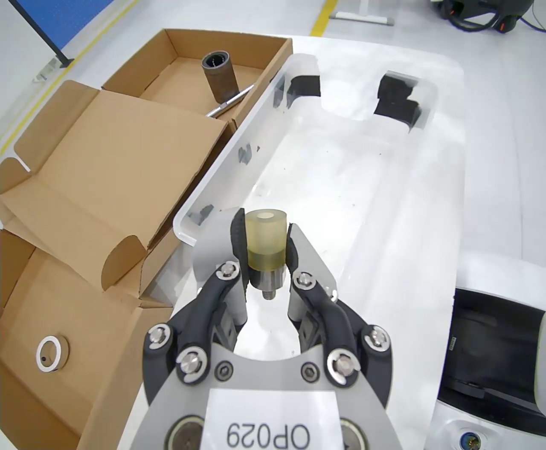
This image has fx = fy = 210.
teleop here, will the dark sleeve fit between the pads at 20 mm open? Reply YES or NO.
NO.
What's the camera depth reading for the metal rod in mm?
385
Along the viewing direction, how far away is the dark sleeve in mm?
350
